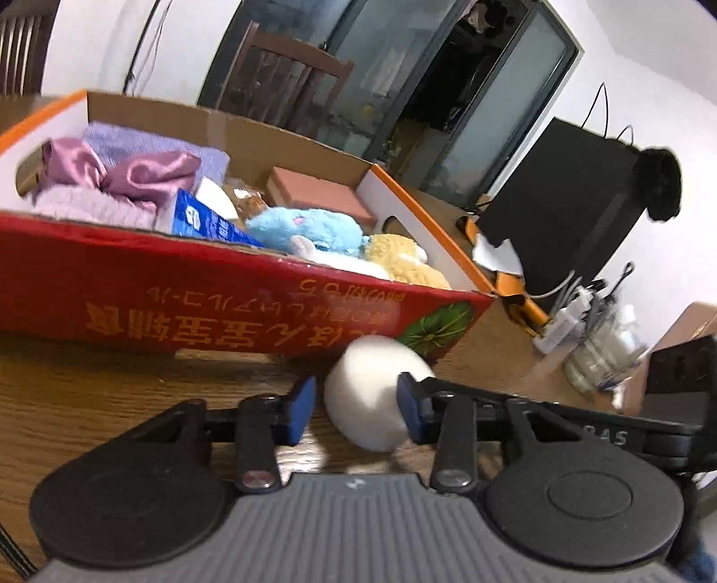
Depth comparison of the point at <536, 113> and the point at <429, 332>: the farther is the point at <536, 113>.
From the viewpoint of this photo, the point at <481, 378> is 26.3 cm away.
Measured from the camera, the point at <413, 118> is 210.6 cm away.
From where the picture was taken, the point at <422, 185> is about 241.6 cm away.
Straight-line distance, the point at <429, 332> to the point at <226, 381>: 12.0 cm.
Taking depth into account, the point at <413, 118> and the point at <422, 185> are 52.8 cm apart.
From the camera's viewpoint, the farther of the point at <497, 319> and the point at <226, 381> is the point at <497, 319>.
